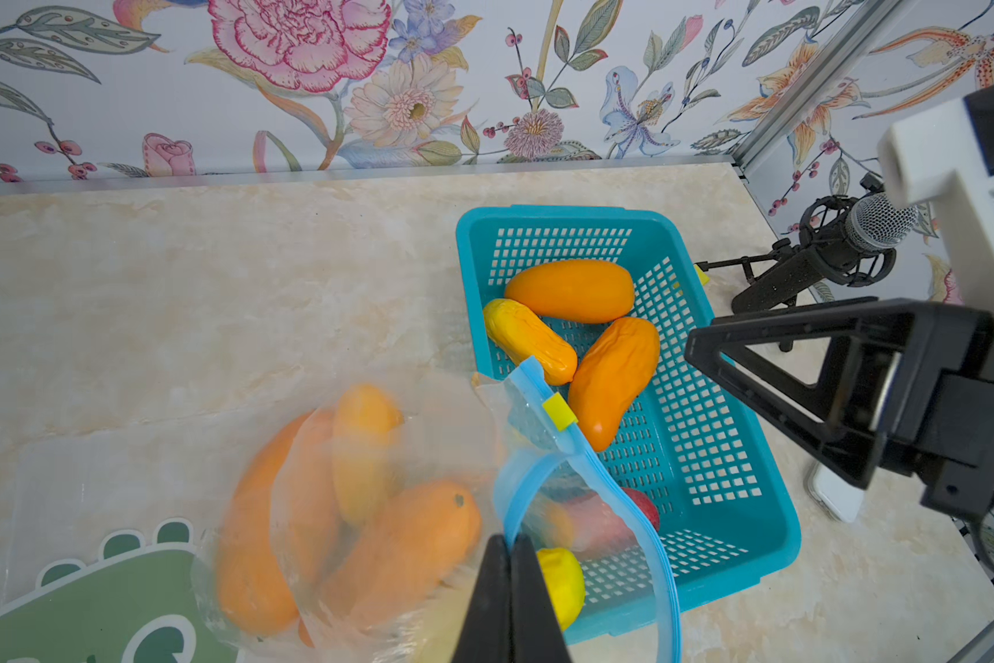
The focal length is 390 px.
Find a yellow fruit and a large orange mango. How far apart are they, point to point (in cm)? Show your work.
Yellow fruit: at (518, 331), depth ~ 39.7 cm
Large orange mango: at (580, 290), depth ~ 42.2 cm
Offset in the image plane ~ 7.9 cm
Depth offset = 42.2 - 39.7 = 2.5 cm
Total distance = sqrt(offset in the image plane**2 + depth offset**2) = sqrt(7.9**2 + 2.5**2) = 8.3 cm
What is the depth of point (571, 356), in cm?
40.7
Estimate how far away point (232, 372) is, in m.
0.367
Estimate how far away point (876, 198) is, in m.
0.368
